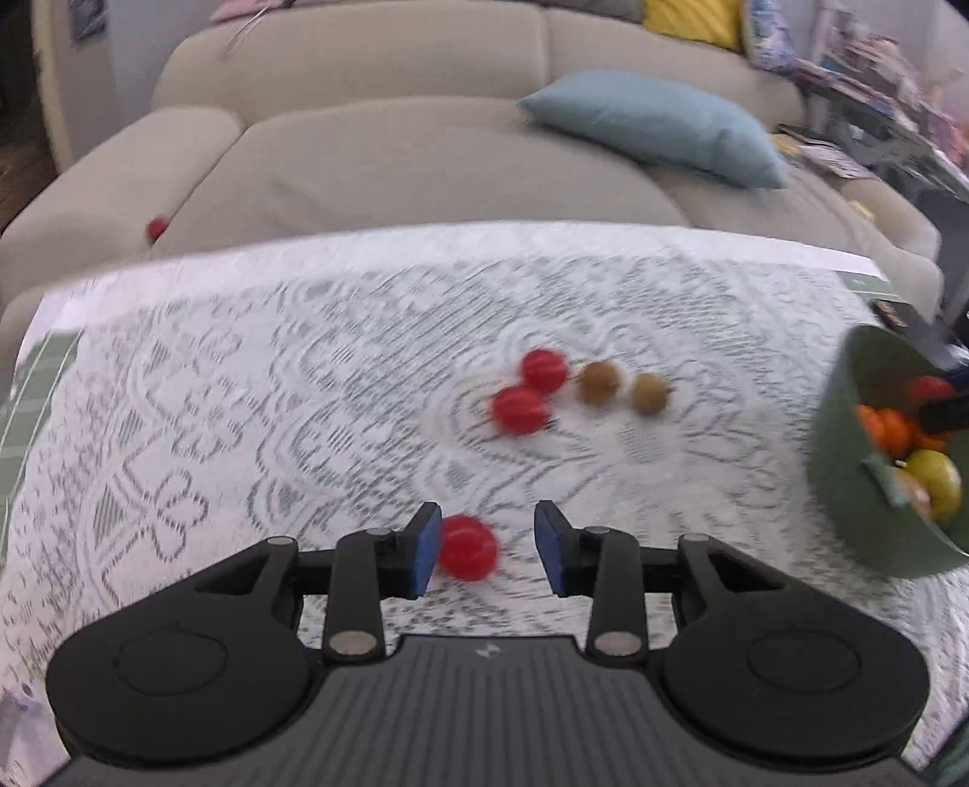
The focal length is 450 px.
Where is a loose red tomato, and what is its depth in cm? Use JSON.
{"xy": [467, 546], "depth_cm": 19.3}
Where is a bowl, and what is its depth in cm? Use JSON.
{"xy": [860, 473], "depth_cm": 18.4}
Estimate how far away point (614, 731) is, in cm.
4.3
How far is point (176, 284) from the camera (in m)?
0.350
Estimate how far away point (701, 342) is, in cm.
34.0
